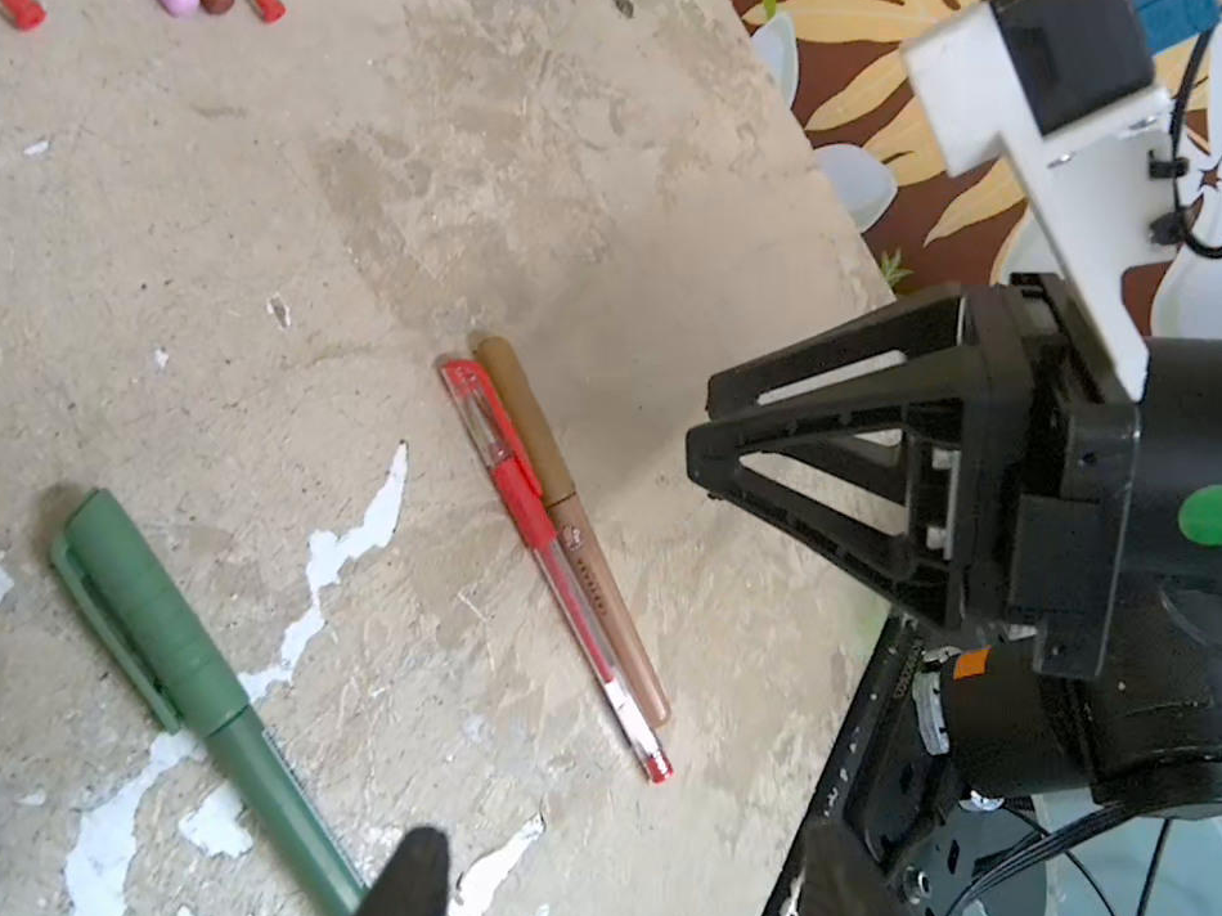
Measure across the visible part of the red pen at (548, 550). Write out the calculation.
Real span ≈ 15.0 cm
Endpoints: (457, 359), (661, 783)
Apparent span = sqrt((661 - 457)^2 + (783 - 359)^2) = 471 px
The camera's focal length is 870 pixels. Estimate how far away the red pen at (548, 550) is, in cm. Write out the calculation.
Distance from the camera = focal length * real span / apparent span = 870 * 15.0 / 471 = 27.7 cm
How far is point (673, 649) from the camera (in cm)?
32.3
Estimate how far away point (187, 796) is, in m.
0.196
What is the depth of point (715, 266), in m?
0.444
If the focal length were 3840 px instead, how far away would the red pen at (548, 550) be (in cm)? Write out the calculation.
Distance from the camera = focal length * real span / apparent span = 3840 * 15.0 / 471 = 122.3 cm
